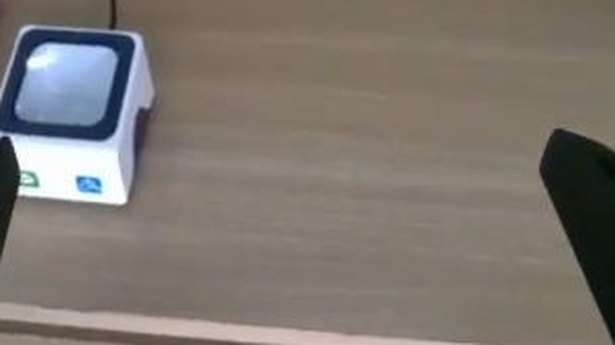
Can you tell how far the surface at (88, 325) is from the camera, in inches?
~17.1 inches.
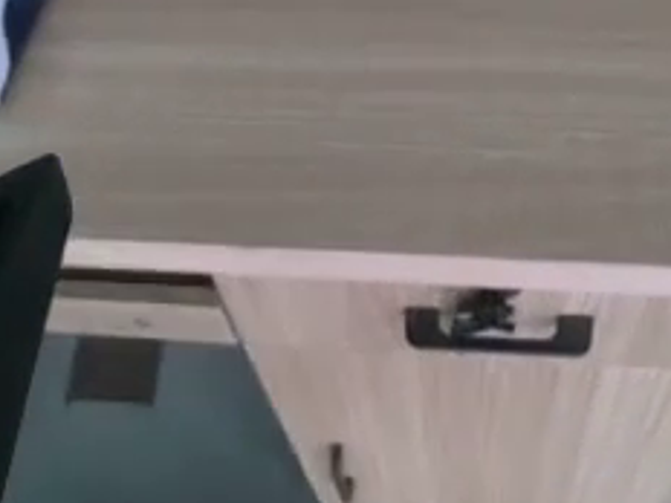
Can you tell how far the surface at (247, 1) is from the camera, in inches?
~22.0 inches.
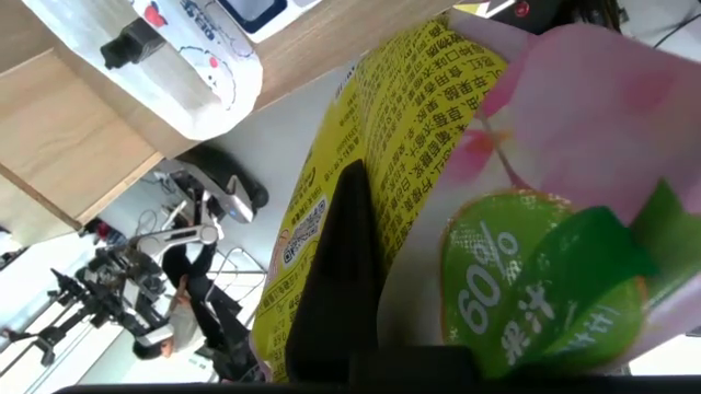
Can you tell how far the surface at (290, 183) is from the camera, in inches?
~79.3 inches.
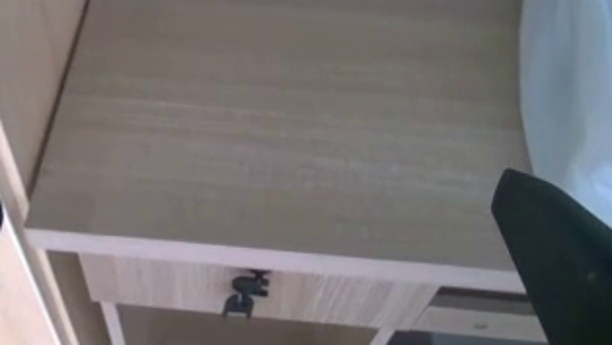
Can you tell how far the surface at (65, 2) is from the camera, in inches?
~19.7 inches.
